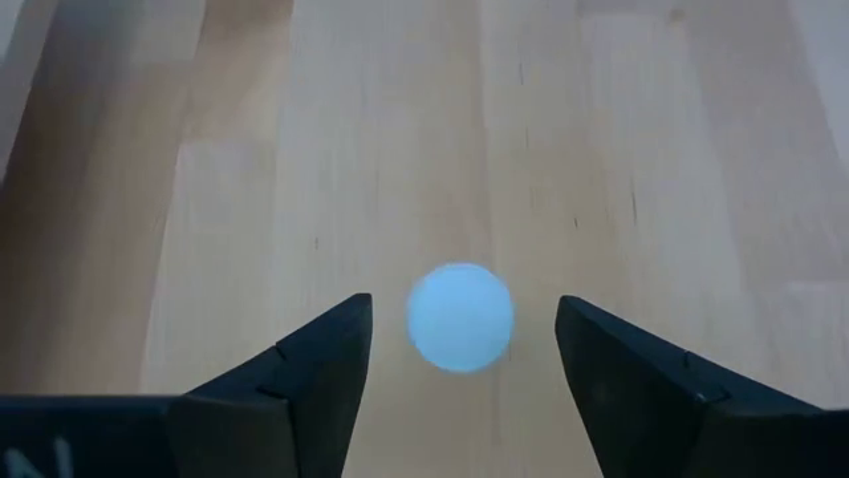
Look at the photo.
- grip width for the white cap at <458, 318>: 2.5 cm.
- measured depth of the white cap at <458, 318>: 10.2 cm.
